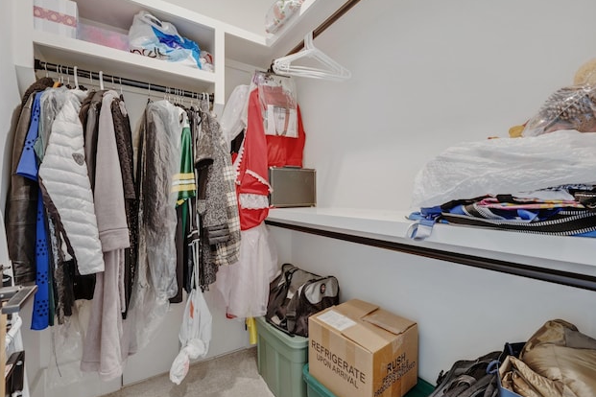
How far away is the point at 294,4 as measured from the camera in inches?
50.9

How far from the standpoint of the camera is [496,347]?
930 millimetres

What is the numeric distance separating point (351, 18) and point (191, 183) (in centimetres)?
115

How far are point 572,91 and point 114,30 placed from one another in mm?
1923

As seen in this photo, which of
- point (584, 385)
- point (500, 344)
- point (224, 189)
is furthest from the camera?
point (224, 189)

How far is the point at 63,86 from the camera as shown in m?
1.05

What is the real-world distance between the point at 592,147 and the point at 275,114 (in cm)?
138

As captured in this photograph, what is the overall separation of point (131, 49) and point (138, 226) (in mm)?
834

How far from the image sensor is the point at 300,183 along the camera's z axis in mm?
1664

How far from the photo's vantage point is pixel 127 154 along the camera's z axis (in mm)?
1038

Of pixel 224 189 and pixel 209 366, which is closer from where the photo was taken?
pixel 224 189

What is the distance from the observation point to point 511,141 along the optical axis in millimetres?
598

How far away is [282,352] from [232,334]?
647mm

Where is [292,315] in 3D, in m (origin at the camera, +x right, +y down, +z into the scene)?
(-0.03, 0.64, 1.40)

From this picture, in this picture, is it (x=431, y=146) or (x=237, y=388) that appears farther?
(x=237, y=388)

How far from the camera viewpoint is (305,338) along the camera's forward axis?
1328 mm

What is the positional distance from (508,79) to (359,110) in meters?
0.67

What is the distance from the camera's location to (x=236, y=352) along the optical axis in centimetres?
187

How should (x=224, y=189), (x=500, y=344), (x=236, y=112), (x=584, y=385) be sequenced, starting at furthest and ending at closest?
1. (x=236, y=112)
2. (x=224, y=189)
3. (x=500, y=344)
4. (x=584, y=385)

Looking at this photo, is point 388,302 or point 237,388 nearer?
point 388,302

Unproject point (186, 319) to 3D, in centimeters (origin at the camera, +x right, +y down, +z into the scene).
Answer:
(-54, 59, 126)

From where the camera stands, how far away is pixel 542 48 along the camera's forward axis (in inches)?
31.5

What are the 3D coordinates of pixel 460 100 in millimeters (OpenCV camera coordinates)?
(639, -387, 998)
